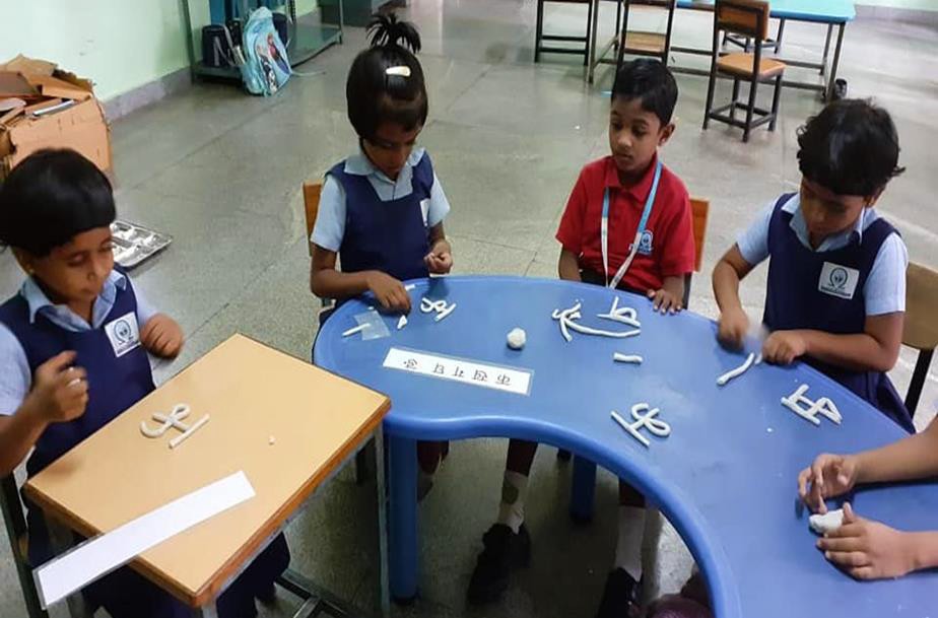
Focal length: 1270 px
the white paper slip @ (137, 537) overall length	1.0 feet.
the blue backpack @ (263, 55) overall length	1.1 feet.
foreground pick, the metal tray @ (136, 244) vs the black school shoe @ (498, 562)	The black school shoe.
